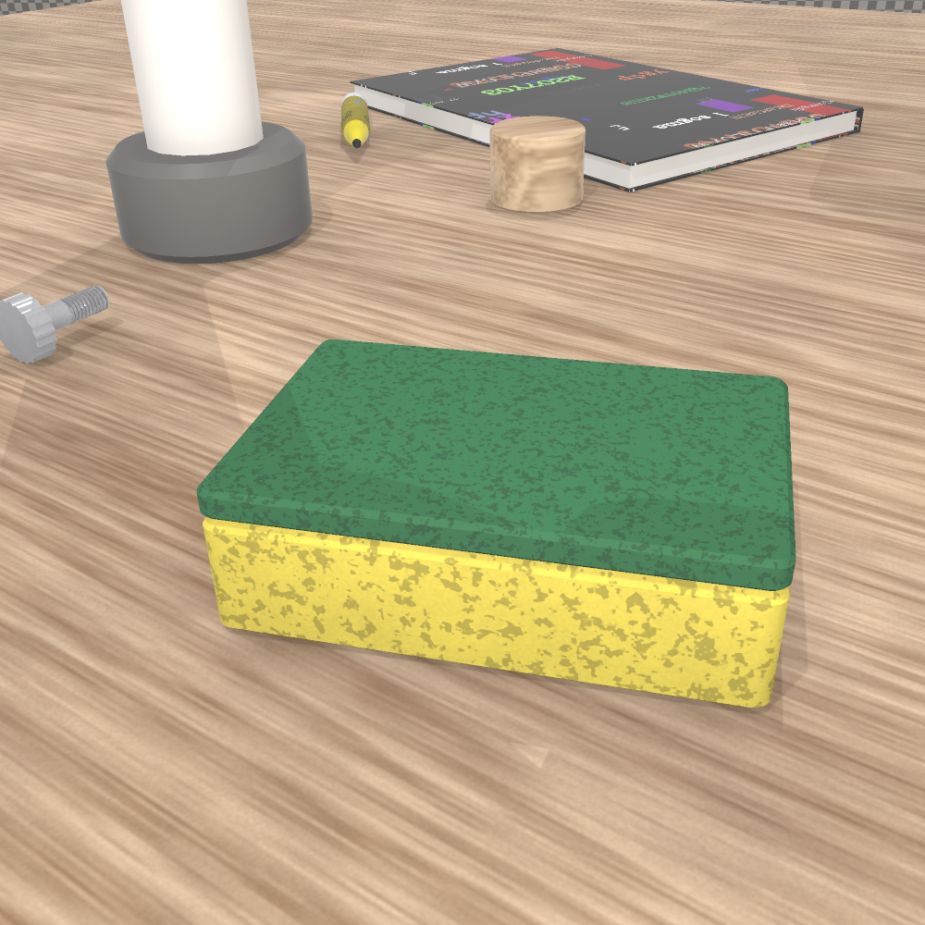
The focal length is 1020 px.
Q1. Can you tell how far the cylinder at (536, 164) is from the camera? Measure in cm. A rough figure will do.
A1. 39

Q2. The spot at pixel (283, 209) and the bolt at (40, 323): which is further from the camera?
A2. spot at pixel (283, 209)

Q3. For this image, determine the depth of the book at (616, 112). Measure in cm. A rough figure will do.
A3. 49

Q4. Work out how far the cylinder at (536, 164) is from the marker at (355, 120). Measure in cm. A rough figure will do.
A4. 13

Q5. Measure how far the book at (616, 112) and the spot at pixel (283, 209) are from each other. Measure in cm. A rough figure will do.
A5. 21

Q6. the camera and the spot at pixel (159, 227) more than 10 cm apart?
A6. yes

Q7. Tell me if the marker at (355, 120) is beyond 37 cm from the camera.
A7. yes

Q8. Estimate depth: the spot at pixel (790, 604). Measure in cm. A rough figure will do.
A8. 20

